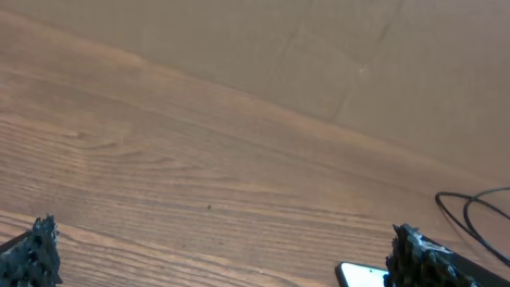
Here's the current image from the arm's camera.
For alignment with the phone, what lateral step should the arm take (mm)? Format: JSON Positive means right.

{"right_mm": 130}

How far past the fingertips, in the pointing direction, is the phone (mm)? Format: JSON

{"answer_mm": 170}

